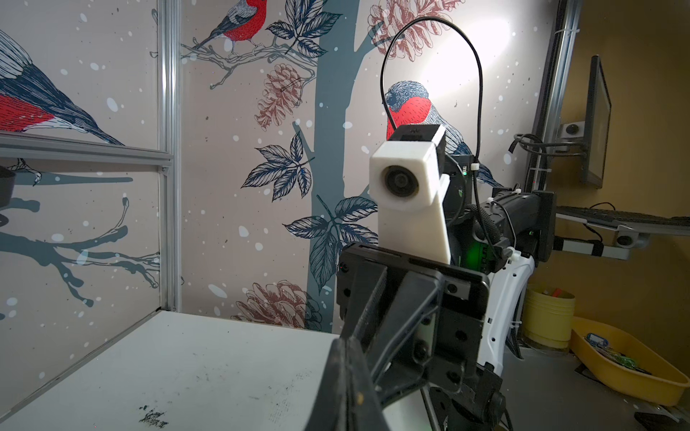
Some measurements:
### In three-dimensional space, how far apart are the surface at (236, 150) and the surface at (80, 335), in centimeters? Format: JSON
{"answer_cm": 51.8}

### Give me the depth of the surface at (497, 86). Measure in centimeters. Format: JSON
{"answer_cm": 62.5}

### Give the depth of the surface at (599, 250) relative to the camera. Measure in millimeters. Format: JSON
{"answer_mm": 633}

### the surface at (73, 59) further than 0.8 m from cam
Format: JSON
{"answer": false}

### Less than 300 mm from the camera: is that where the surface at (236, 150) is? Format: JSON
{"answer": false}

